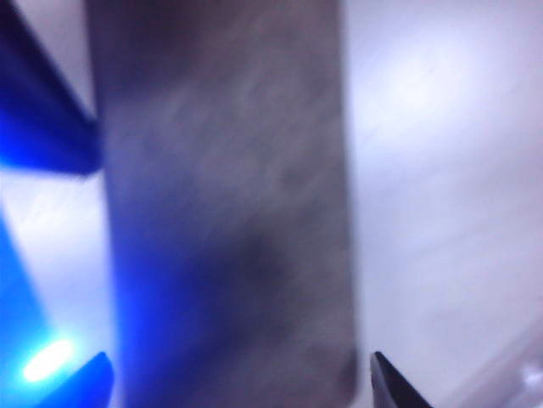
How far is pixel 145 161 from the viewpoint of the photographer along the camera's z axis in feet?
0.460

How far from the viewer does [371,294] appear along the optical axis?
5.52 inches

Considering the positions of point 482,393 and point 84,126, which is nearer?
point 84,126

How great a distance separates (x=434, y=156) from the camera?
0.135m

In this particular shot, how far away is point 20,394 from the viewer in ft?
0.498

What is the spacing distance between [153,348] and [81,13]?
0.126m

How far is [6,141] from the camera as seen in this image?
8.0 cm

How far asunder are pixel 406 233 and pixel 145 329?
0.102m

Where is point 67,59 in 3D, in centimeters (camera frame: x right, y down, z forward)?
(-7.7, -5.2, 14.2)

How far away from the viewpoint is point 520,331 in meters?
0.137

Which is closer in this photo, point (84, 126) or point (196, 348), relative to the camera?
point (84, 126)

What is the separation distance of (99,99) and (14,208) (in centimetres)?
5.3

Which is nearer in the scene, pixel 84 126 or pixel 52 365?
pixel 84 126

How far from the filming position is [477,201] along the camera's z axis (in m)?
0.135

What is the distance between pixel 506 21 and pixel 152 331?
16.5cm

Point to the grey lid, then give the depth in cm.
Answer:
(228, 205), 13.8 cm

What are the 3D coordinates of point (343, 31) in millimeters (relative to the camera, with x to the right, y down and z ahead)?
(23, -60, 135)

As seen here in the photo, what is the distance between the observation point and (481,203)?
13.5 centimetres
